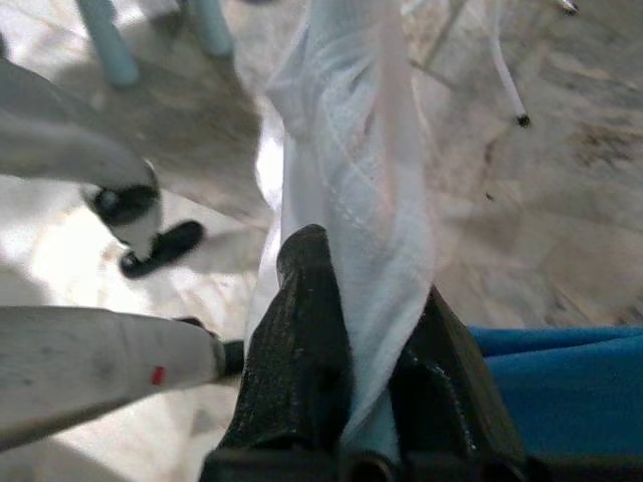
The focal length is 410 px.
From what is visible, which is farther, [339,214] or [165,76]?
[165,76]

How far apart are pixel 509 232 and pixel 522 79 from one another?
47.6 centimetres

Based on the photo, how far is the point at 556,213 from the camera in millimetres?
1010

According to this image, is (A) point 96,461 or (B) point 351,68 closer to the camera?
(B) point 351,68

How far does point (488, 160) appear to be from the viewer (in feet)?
3.431

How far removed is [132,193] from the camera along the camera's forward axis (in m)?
0.567

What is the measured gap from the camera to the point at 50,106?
425 mm

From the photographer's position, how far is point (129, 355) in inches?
14.24

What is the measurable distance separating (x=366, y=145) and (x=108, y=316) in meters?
0.361

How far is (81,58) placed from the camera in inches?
41.59

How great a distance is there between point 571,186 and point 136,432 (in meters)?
1.153

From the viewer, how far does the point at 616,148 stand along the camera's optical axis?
1091mm

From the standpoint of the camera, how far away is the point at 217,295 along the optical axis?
0.878 metres

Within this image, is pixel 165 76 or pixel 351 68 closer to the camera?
pixel 351 68

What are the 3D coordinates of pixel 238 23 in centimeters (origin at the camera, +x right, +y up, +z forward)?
(-22.9, 59.6, 114.1)

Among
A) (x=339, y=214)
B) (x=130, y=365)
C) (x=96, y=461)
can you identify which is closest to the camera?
(x=339, y=214)

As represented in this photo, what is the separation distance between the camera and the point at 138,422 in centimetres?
81.2

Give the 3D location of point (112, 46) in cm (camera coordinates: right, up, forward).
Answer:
(-48.1, 43.9, 94.2)

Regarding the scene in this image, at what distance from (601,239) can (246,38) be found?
105.6 centimetres

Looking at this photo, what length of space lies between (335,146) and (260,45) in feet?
3.878

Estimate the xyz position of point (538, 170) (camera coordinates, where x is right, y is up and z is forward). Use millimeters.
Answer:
(559, 171, 1047)

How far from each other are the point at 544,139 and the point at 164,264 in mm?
1003

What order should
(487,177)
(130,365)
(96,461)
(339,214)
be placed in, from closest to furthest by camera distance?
(339,214)
(130,365)
(96,461)
(487,177)
